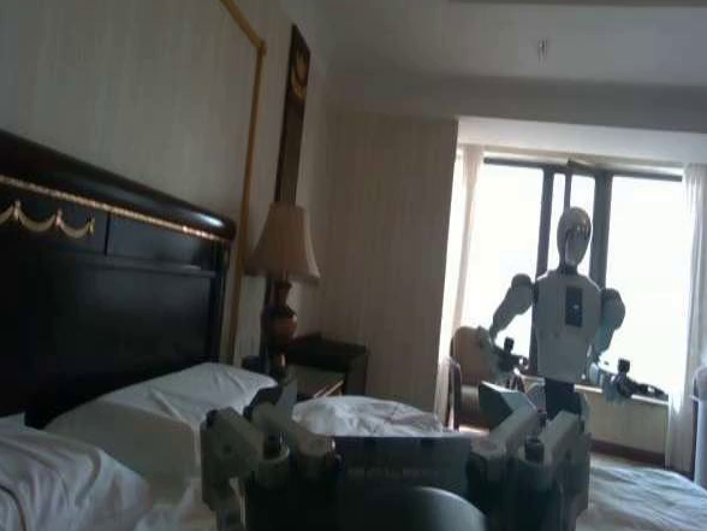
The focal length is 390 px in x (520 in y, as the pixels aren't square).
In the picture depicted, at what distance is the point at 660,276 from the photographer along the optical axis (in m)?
4.097

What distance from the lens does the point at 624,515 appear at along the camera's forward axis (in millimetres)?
1110

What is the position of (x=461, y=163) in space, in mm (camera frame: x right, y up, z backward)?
(1267, 902, -4530)

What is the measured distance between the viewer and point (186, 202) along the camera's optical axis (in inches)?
65.77

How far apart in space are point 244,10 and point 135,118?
902 millimetres

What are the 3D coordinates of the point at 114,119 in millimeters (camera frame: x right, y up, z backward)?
(-818, 375, -1371)

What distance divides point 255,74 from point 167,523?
6.265 feet

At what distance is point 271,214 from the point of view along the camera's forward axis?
2.263 m

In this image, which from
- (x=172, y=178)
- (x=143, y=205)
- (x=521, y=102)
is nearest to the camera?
(x=143, y=205)

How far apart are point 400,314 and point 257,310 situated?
152.5 cm

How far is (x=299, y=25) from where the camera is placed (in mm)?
2750

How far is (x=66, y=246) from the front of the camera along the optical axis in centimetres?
118.5

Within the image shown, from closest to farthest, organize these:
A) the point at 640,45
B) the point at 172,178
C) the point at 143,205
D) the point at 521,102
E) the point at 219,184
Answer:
the point at 143,205 < the point at 172,178 < the point at 219,184 < the point at 640,45 < the point at 521,102

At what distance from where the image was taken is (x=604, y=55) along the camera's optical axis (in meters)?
2.808

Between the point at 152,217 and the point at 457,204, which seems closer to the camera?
the point at 152,217

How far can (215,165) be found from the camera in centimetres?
196.2

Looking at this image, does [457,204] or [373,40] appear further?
[457,204]

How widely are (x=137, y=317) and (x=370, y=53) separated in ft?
8.382

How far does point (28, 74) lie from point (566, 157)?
4.658m

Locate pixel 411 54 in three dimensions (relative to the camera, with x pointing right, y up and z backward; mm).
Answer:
(488, 1310, -3213)

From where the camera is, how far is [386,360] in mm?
3571

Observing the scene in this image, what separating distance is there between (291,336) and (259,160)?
808mm

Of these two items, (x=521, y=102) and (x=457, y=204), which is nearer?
(x=521, y=102)
